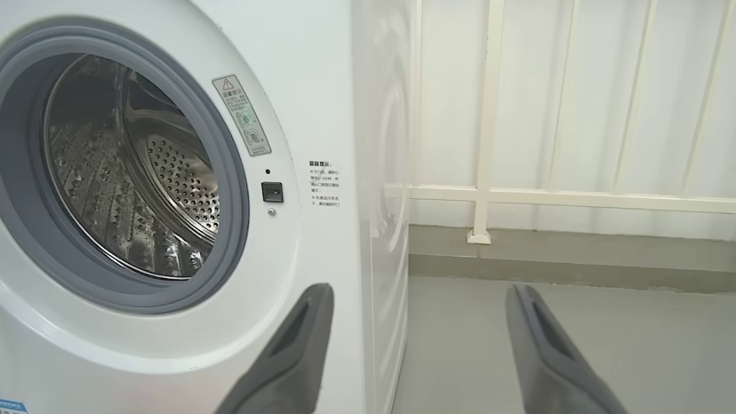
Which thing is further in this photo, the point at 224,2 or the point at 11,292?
the point at 11,292

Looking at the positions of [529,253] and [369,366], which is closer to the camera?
[369,366]

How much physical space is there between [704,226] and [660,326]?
53.1cm

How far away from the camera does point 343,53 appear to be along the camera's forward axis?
15.91 inches

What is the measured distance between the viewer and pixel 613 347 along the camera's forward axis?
0.917 m

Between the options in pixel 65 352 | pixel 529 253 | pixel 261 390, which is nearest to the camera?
pixel 261 390

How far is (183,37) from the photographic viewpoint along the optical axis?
446 millimetres

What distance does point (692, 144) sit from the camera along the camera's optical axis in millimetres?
1217

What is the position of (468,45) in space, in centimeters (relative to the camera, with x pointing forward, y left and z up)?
(128.2, -28.4, 45.3)

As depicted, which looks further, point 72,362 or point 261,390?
point 72,362

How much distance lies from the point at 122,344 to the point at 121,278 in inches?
3.46

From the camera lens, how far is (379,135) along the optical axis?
0.518 meters

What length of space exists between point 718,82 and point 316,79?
4.383 feet

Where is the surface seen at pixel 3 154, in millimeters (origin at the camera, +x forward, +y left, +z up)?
(542, 422, 60)

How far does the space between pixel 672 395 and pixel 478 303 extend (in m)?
0.490

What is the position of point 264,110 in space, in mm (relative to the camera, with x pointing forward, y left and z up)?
(449, 100, 92)

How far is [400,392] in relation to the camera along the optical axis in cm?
80.6

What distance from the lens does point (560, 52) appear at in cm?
124.8

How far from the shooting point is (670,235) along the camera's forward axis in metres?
1.332

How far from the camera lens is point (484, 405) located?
0.771 meters

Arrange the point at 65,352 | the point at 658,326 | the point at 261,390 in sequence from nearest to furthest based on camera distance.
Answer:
the point at 261,390 < the point at 65,352 < the point at 658,326

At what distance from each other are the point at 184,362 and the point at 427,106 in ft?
3.327

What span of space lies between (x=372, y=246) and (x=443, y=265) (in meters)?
0.806
